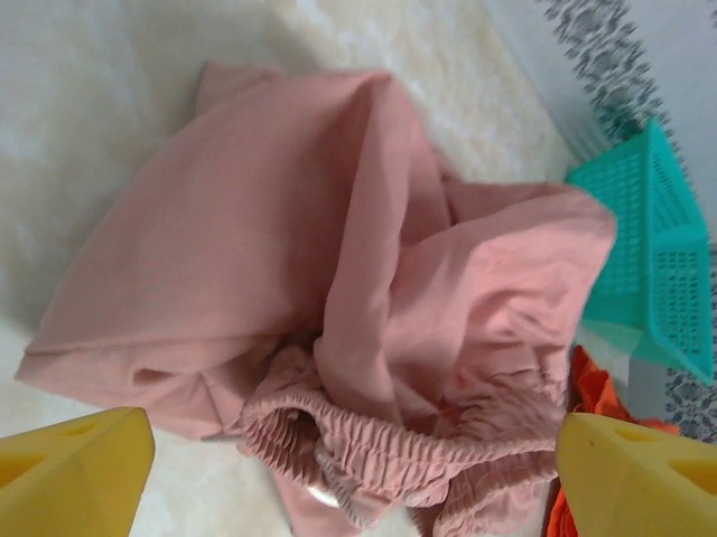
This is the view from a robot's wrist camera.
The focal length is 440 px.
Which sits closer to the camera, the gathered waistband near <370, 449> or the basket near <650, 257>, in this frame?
the gathered waistband
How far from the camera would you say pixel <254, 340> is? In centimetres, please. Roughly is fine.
18 centimetres
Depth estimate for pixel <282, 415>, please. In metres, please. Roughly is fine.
0.19 metres
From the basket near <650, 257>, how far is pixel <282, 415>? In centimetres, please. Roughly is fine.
42 centimetres
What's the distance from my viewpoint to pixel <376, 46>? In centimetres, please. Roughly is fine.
33 centimetres
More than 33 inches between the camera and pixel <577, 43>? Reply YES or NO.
NO
